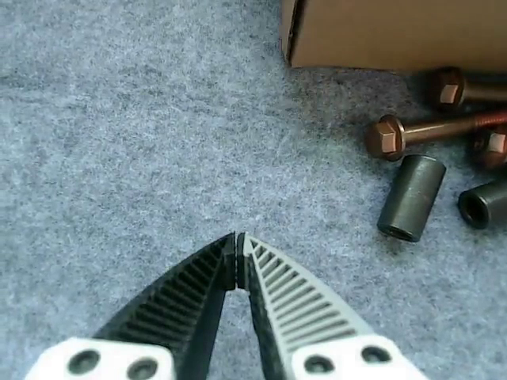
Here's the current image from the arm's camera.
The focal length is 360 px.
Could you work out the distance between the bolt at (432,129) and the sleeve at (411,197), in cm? 3.2
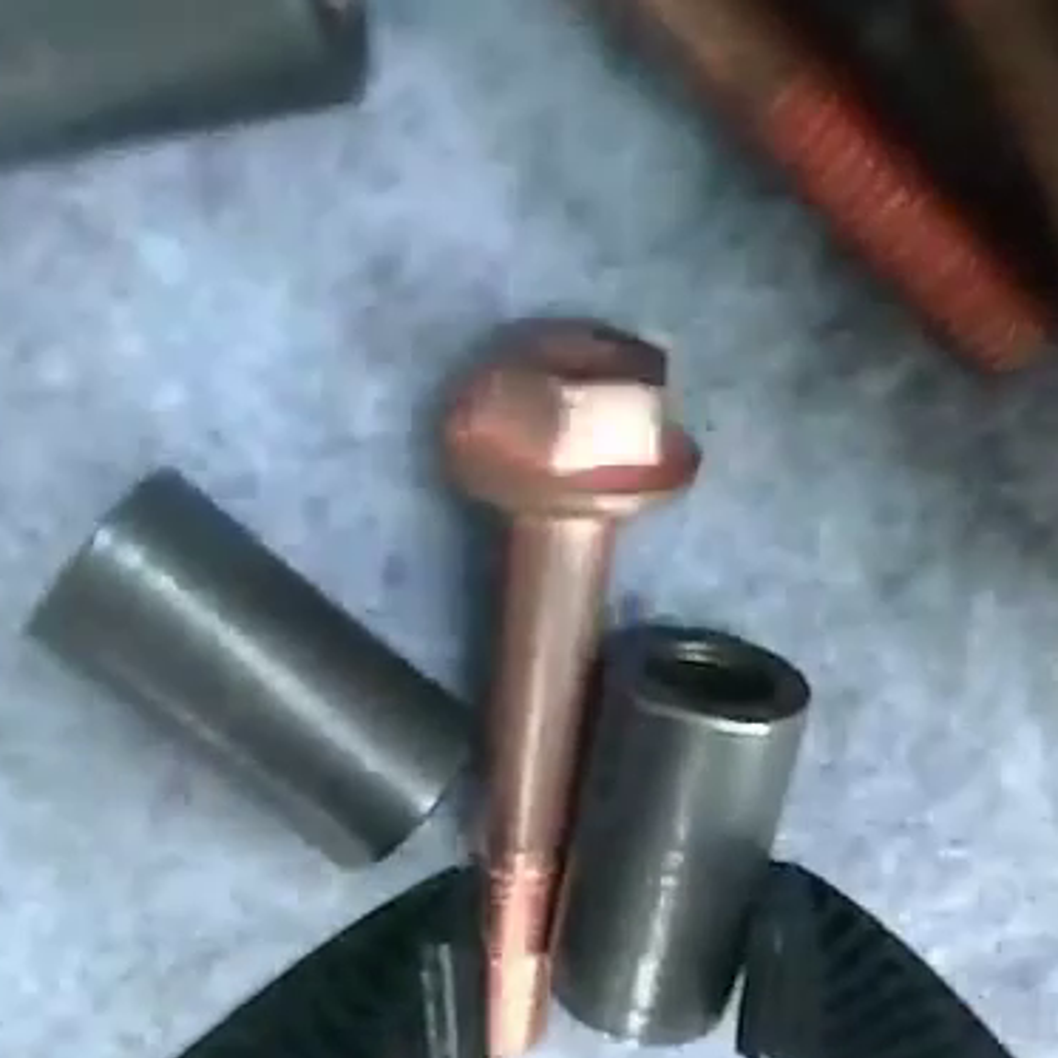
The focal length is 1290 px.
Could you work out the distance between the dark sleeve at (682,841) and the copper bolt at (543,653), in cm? 2.2
